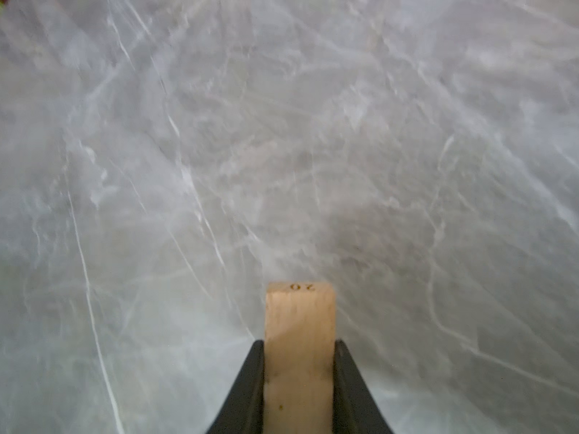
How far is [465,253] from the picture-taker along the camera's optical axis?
0.487 ft

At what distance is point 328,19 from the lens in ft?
0.694

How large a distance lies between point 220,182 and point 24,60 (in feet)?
0.818

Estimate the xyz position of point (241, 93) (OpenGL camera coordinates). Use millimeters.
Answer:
(-40, 95, -202)

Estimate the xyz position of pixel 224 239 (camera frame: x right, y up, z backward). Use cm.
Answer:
(-4.5, -1.5, -17.1)

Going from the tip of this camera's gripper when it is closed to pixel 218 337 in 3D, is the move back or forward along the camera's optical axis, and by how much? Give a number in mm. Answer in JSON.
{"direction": "forward", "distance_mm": 59}

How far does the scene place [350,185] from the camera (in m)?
0.169

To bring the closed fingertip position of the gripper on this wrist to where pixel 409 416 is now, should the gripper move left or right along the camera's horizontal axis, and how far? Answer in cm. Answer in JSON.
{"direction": "right", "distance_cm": 6.2}

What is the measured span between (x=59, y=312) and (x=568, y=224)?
1.107ft

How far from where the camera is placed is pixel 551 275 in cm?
14.0

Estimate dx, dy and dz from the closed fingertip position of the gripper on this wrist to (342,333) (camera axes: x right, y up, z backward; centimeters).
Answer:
(2.9, -1.5, -5.0)

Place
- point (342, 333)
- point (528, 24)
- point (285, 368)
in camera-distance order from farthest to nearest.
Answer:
point (528, 24)
point (342, 333)
point (285, 368)

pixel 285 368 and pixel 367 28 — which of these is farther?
pixel 367 28

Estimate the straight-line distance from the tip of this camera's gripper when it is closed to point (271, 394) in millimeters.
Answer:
17

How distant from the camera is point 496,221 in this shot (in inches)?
5.95

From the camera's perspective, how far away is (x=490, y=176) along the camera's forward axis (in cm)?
15.9

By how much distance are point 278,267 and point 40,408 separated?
0.559 ft

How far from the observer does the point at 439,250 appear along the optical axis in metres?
0.151

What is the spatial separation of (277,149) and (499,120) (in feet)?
0.523

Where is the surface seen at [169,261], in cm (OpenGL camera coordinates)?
(-8.3, -2.9, -17.2)

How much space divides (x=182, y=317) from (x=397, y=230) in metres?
0.149

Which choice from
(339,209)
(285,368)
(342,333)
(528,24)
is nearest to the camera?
(285,368)

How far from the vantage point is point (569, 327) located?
0.132 meters

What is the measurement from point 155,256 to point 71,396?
0.301 feet

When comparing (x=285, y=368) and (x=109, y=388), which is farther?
(x=109, y=388)

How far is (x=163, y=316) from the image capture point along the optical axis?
0.163 meters
